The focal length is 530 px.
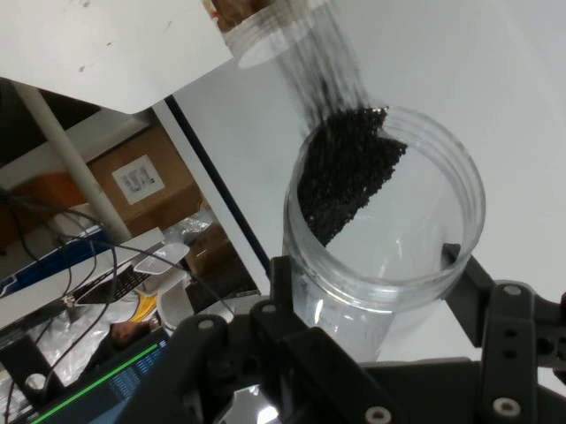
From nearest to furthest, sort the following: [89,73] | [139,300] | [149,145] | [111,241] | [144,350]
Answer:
[89,73], [144,350], [111,241], [149,145], [139,300]

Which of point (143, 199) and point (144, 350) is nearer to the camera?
point (144, 350)

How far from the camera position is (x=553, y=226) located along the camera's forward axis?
3.505ft

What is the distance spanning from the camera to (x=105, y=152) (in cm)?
136.0

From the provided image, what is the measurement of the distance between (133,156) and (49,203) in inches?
9.26

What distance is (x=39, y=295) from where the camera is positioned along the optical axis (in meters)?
0.770

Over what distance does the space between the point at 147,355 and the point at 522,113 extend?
86.4cm

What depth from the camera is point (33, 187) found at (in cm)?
121.2

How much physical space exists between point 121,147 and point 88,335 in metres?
1.036

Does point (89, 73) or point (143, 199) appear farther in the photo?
point (143, 199)

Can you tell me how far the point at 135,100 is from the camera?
0.764 m

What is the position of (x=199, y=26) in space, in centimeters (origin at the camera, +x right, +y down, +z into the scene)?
(-9.9, -21.7, 63.0)

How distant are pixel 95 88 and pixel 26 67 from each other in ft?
0.485

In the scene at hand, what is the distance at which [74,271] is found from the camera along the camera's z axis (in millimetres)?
821

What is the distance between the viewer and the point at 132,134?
52.39 inches

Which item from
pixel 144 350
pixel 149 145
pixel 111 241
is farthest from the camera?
pixel 149 145

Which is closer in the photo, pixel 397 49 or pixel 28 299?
pixel 28 299

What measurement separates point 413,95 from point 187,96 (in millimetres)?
476

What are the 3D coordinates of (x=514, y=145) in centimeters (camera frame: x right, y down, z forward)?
(45.2, -13.1, 105.9)

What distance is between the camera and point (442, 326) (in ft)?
3.679

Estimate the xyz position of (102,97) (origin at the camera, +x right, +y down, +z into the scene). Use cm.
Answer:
(-22.9, -14.4, 68.0)

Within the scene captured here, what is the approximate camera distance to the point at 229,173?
1.173 meters

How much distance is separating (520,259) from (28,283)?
1096 mm
